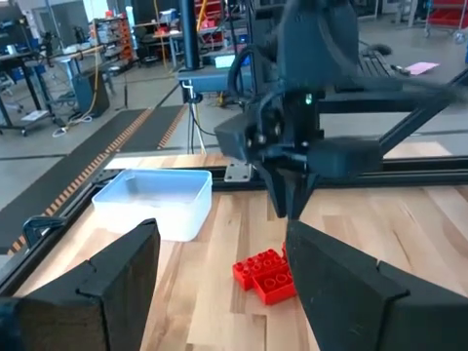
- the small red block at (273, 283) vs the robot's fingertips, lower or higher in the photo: lower
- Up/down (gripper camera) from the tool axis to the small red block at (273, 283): down
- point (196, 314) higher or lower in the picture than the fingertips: lower
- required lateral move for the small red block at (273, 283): right
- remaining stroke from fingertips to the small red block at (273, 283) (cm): 22.0
